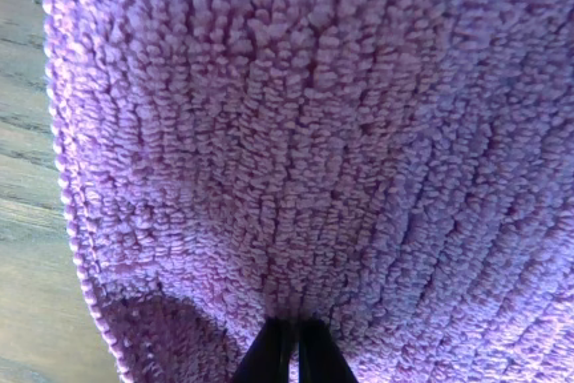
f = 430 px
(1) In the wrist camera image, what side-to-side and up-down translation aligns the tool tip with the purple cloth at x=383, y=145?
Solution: 0.02 m to the right / 0.05 m up.
